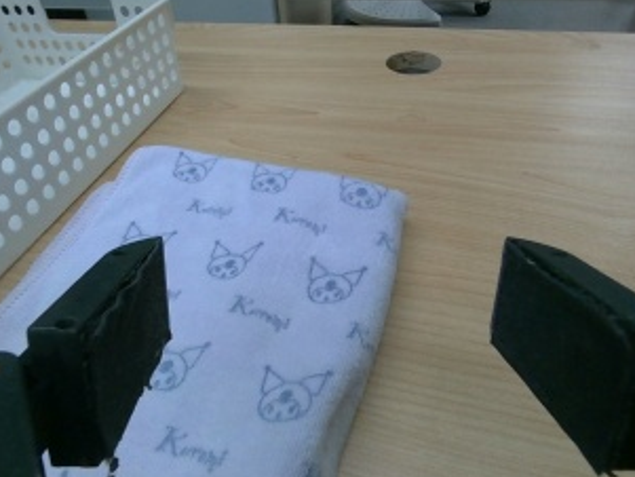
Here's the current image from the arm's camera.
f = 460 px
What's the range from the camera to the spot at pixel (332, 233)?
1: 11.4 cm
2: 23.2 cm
2: 23.2 cm
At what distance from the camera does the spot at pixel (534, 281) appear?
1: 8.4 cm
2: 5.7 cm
1: 8.4 cm
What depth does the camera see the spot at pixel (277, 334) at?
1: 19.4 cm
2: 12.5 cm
1: 19.4 cm
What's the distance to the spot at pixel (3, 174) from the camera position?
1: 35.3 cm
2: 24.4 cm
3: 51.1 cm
2: 24.4 cm
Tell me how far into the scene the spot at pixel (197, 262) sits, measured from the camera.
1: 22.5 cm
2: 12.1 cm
1: 22.5 cm
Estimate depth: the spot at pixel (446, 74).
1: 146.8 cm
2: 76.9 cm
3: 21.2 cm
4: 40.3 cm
4: 40.3 cm
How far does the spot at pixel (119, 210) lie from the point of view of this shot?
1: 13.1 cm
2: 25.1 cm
2: 25.1 cm
